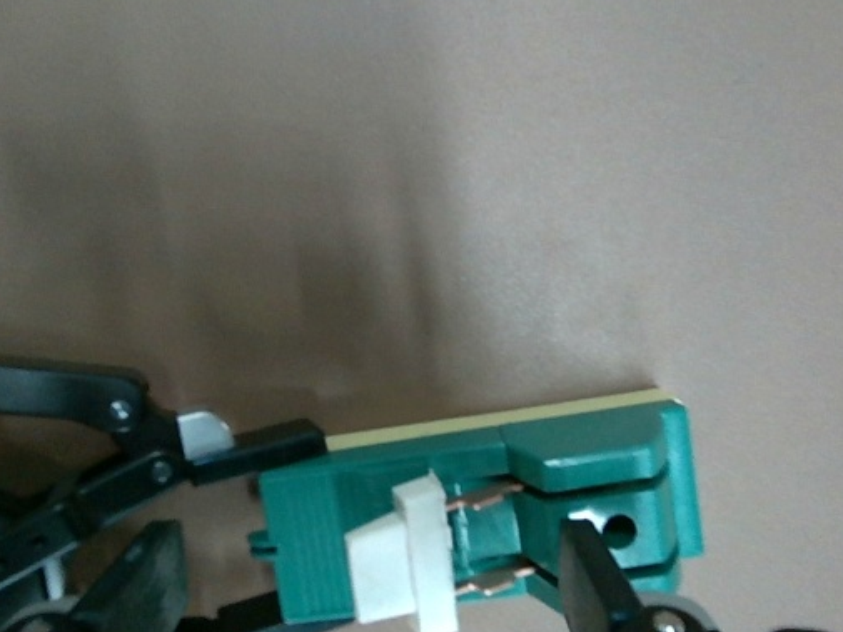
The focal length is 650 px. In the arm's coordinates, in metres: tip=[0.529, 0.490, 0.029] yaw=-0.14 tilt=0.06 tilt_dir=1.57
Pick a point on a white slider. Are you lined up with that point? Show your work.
White slider: at (399, 559)
Going straight down, the gripper lands at: (369, 542)
Offset right in the picture: about 0.007 m
Offset up in the picture: about -0.001 m
Picture right, in the arm's axes = (cos(yaw), sin(yaw)) = (cos(-0.14), sin(-0.14)) = (0.990, -0.140)
Picture up, in the arm's axes = (-sin(yaw), cos(yaw)) = (0.140, 0.990)
Move = offset right * picture right + offset up * picture up = 0.007 * (0.990, -0.140) + (-0.001) * (0.140, 0.990) = (0.007, -0.002) m
Goal = tip + move = (0.529, 0.490) + (0.007, -0.002) = (0.536, 0.488) m
Distance to move = sqrt(0.007^2 + (-0.002)^2) = 0.007 m
Lined up (within 0.02 m)? 0.007 < 0.02, so yes
